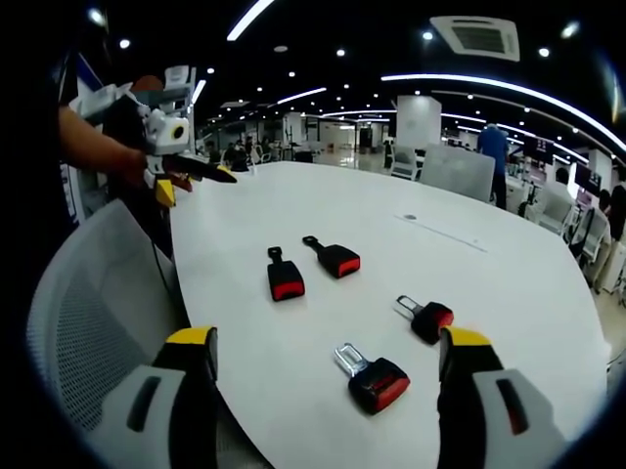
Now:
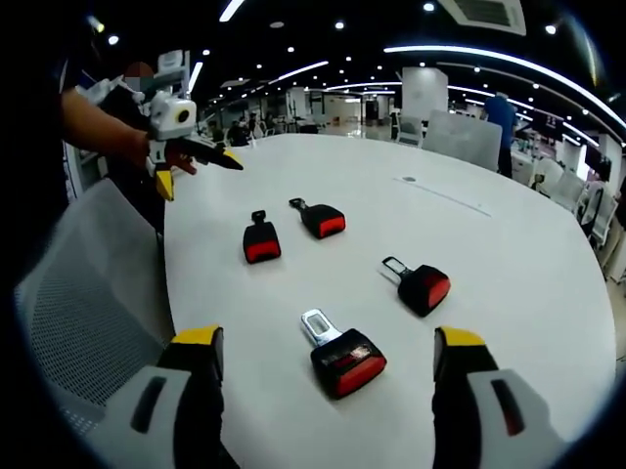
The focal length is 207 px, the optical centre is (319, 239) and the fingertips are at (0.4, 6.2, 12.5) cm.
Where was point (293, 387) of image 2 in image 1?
[333, 409]
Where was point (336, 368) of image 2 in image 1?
[374, 389]
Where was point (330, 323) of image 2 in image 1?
[359, 355]
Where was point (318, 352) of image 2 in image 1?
[355, 379]
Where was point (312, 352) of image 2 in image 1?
[350, 379]
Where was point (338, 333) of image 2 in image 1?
[369, 362]
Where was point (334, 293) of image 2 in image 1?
[357, 329]
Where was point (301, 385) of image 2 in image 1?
[338, 408]
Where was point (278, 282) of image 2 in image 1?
[304, 319]
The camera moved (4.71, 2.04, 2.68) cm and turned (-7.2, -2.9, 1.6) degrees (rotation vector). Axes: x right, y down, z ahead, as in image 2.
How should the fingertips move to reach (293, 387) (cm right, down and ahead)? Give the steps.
Same point in image 1: (333, 409)
Lens distortion: too large to triangulate
Estimated depth ~ 14.0 cm
Right of the camera ~ -2.1 cm
Down from the camera ~ 12.3 cm
From the fingertips = (right, down, depth) - fingertips = (-2.1, 12.3, 14.0) - (0.4, 6.2, 12.5) = (-2.5, 6.1, 1.5) cm
Between the fingers? no
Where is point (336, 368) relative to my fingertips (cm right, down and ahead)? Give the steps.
Same point in image 1: (374, 389)
Lens distortion: too large to triangulate
Estimated depth ~ 12.9 cm
Right of the camera ~ 1.2 cm
Down from the camera ~ 9.3 cm
From the fingertips = (right, down, depth) - fingertips = (1.2, 9.3, 12.9) - (0.4, 6.2, 12.5) = (0.8, 3.1, 0.4) cm
Between the fingers? no
